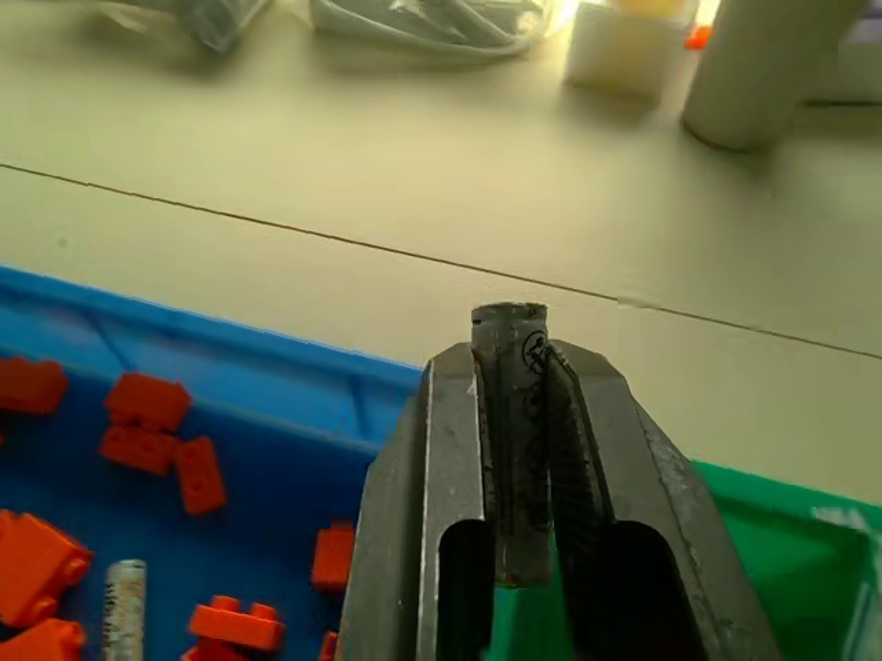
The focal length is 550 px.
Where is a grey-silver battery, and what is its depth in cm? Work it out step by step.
Position in the image: (127, 577)
Edge pixels: (105, 609), (144, 611)
Apparent span = sqrt((144 - 105)^2 + (611 - 609)^2) = 39 px
True span: about 1.4 cm
Distance = focal length * true span / apparent span = 550 * 1.4 / 39 = 19.7 cm
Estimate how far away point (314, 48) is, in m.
0.411
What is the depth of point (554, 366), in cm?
8.5
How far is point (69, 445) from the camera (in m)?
0.235
